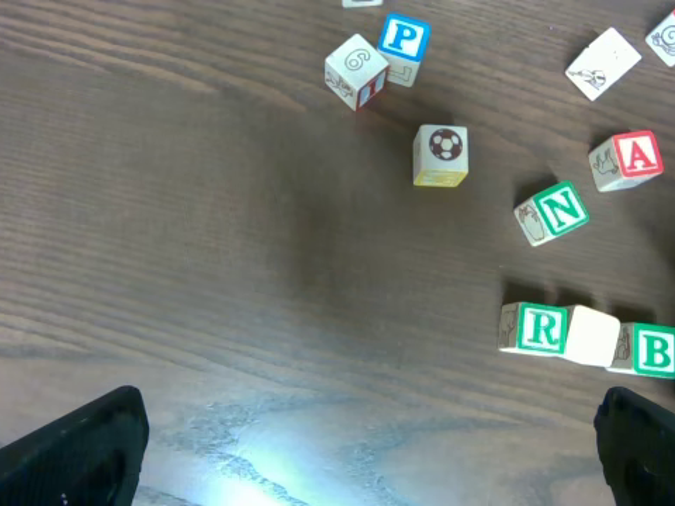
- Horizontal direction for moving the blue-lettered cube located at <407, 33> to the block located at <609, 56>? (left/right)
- right
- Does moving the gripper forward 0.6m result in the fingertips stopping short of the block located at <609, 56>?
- no
